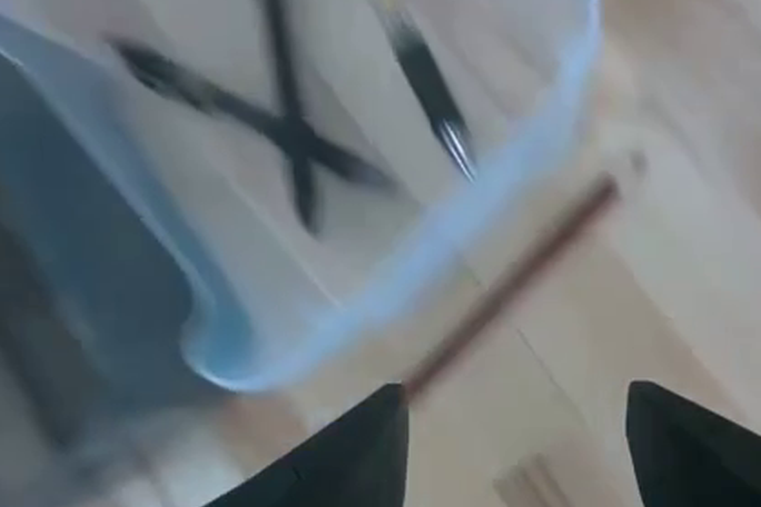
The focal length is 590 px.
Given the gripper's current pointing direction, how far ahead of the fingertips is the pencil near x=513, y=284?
Roughly 10.7 cm
